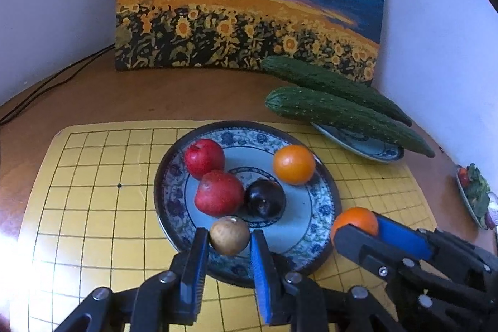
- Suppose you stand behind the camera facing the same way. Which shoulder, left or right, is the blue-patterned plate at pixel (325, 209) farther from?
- Left
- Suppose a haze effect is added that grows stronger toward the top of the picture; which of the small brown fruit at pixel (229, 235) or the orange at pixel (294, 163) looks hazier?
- The orange
